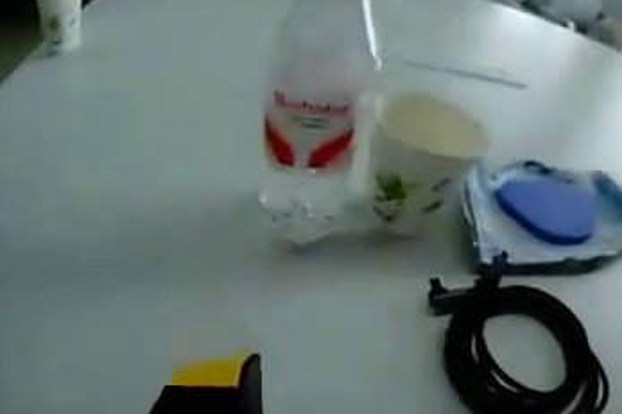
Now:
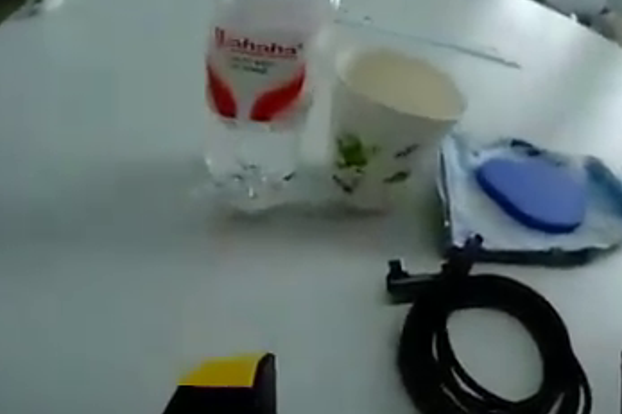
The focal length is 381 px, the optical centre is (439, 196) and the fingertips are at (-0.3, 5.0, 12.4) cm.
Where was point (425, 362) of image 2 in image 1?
[467, 363]
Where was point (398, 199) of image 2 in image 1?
[431, 224]
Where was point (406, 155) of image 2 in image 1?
[439, 188]
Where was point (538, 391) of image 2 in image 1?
[564, 382]
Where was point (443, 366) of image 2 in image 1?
[483, 366]
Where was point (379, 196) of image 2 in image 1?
[416, 223]
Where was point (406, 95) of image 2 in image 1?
[436, 137]
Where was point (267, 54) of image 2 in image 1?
[323, 113]
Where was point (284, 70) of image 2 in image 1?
[336, 126]
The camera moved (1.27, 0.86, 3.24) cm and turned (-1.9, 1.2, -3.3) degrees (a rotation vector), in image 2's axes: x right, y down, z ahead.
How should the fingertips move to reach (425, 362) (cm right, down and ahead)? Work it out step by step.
Same point in image 1: (467, 363)
Lens distortion: too large to triangulate
Depth ≈ 16.6 cm
Right of the camera ≈ -0.7 cm
Down from the camera ≈ 7.7 cm
Offset = (right, down, depth) - fingertips = (-0.7, 7.7, 16.6) - (-0.3, 5.0, 12.4) = (-0.4, 2.7, 4.2) cm
Would closing now pinch that exact spot? no
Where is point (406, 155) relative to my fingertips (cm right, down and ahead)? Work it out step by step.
Same point in image 1: (439, 188)
Lens distortion: small
With the camera's turn undone = (439, 188) rotated by (1.9, -1.2, 3.3) degrees = (432, 175)
Parallax in x = 432 - 406 = 26 px
Pixels from centre = 432 - 439 = -7 px
Depth = (focal length · move right - pixels from centre · move ahead) / parallax = (381 · 1.27 - (-7) · 3.24) / 26 = (483.87 - (-22.68)) / 26 = 506.55 / 26 = 19.5 cm
Right of the camera = (x - centre x) · depth / focal length = (406 - 439) · 19.5 / 381 = -1.7 cm
Down from the camera = (y - centre y) · depth / focal length = (155 - 196) · 19.5 / 381 = -2.1 cm
Offset = (right, down, depth) - fingertips = (-1.7, -2.1, 19.5) - (-0.3, 5.0, 12.4) = (-1.4, -7.1, 7.1) cm
Would closing now pinch that exact spot? no
